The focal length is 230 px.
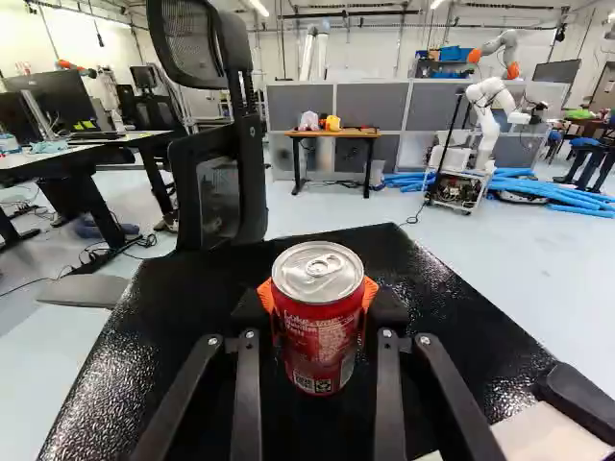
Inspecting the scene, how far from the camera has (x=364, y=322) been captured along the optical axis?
0.491 feet

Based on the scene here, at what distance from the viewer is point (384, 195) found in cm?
287.3

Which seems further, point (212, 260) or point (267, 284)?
point (212, 260)

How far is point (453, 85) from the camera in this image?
252.9cm

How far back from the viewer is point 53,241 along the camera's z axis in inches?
76.20

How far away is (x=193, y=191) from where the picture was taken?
0.48m

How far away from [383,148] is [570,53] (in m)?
7.01

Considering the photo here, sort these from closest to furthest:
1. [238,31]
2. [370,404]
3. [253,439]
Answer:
[253,439] < [370,404] < [238,31]

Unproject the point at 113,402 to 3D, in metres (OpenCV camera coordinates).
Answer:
(-0.179, 0.144, 0.197)

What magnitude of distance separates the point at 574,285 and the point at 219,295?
219.7 cm

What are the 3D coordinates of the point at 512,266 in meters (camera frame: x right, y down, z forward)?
(1.428, 0.191, 1.664)

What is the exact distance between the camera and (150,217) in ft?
7.71

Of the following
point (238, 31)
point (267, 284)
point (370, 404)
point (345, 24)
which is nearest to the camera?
point (267, 284)

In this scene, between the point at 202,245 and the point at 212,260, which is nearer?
the point at 212,260

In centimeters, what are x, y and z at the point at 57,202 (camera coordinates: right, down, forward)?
(-265.9, -39.1, 227.6)

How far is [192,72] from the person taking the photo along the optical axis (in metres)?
0.48

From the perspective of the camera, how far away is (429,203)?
2.62 metres

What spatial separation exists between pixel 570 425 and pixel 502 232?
7.933ft

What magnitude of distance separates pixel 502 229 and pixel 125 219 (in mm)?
3676

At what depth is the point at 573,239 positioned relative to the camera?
1.96 meters

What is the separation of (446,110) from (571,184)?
1803 millimetres

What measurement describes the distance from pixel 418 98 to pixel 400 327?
3.20m
